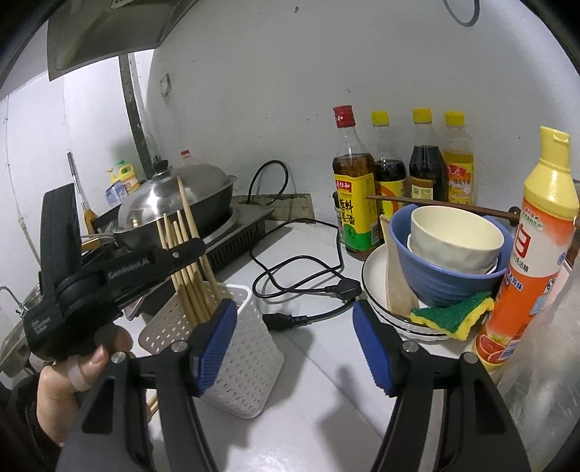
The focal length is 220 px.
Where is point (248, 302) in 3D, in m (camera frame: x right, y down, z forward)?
(-0.039, 0.053, 0.188)

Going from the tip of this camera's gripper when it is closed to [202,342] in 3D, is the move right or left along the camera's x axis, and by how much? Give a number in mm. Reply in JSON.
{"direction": "left", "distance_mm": 37}

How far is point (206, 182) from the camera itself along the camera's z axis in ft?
1.349

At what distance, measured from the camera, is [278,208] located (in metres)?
0.616

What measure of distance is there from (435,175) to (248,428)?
416mm

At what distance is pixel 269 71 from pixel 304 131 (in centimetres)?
18.5

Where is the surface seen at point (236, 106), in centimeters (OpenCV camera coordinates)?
(-16.4, -38.9, 53.3)

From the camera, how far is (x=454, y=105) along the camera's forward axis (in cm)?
24.6

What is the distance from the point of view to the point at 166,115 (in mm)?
762

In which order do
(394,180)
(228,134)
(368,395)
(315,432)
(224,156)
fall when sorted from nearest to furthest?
(315,432), (368,395), (394,180), (228,134), (224,156)

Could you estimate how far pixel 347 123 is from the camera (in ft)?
0.960

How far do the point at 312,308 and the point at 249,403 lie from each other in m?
0.172

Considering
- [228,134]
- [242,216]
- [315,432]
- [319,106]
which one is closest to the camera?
[315,432]

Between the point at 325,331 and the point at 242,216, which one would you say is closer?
the point at 325,331

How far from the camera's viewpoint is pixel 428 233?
185 mm

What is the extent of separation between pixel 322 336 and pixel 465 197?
0.311 meters

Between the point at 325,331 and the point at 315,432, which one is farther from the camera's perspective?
the point at 325,331

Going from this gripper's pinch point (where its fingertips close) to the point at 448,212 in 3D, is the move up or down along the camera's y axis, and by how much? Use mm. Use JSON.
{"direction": "up", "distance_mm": 78}

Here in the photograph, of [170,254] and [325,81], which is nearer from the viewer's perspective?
[170,254]

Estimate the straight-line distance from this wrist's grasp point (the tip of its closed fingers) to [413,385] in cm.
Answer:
8.6

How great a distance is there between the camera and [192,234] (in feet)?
0.754

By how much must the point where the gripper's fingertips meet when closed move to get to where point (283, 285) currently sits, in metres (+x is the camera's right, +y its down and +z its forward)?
(-0.019, 0.037, 0.253)

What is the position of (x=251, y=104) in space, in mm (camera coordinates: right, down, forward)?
(-112, -368, 502)

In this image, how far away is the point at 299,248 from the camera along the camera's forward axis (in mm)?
482

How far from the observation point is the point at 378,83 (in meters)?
0.309

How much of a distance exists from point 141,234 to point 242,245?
0.223 meters

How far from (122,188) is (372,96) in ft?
3.654
